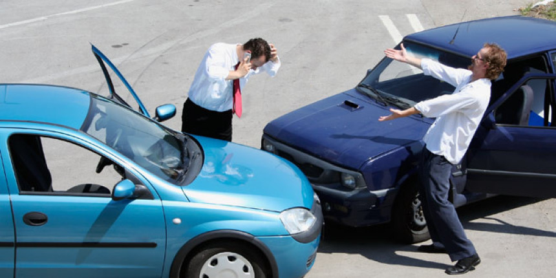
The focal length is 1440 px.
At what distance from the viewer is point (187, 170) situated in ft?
36.6

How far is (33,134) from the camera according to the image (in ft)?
33.3

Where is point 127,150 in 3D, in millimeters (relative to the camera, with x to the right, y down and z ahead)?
(-1130, 85, 10828)

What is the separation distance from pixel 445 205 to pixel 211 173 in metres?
2.18

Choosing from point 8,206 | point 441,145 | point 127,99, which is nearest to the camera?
point 8,206

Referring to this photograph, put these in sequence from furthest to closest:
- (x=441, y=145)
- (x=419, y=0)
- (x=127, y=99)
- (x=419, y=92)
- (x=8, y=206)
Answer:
(x=419, y=0) > (x=127, y=99) > (x=419, y=92) > (x=441, y=145) > (x=8, y=206)

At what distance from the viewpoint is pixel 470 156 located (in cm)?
1287

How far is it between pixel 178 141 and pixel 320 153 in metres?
1.40

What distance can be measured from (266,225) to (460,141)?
2350 mm

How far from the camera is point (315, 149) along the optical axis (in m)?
13.0

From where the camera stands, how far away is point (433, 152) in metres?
11.9

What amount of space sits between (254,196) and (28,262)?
1.72 m

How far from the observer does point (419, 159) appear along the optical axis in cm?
1262

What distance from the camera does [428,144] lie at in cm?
1205

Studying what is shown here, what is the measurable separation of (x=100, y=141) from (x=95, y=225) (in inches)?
27.1

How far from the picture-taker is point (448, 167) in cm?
1209

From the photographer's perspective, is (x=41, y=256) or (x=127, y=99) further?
(x=127, y=99)

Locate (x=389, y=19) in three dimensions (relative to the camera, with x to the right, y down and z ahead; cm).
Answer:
(227, -244, 2931)

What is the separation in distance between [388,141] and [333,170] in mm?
585

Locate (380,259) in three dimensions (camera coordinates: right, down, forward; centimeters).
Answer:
(91, 107, 1277)

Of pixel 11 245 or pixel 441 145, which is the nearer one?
pixel 11 245

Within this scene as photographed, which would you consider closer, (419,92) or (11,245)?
(11,245)

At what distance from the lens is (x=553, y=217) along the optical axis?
1437 cm
